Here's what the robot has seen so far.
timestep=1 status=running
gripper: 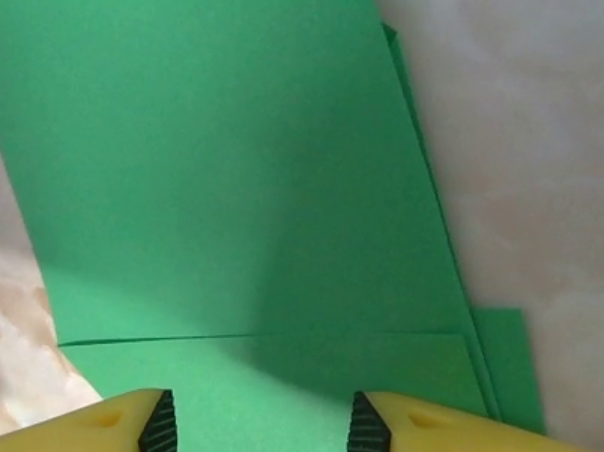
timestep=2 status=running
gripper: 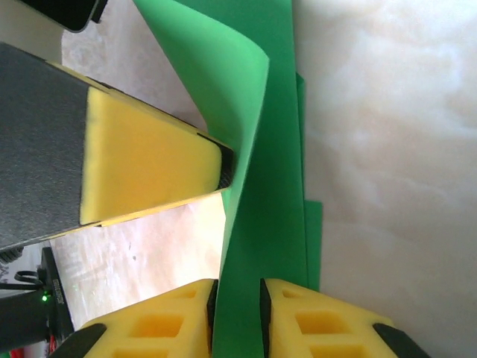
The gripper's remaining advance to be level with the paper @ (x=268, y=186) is 0.6 inches.
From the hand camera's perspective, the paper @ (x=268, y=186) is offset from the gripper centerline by 1.2 inches up.
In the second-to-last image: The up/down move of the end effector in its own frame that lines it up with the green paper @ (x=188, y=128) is 1.5 inches up.
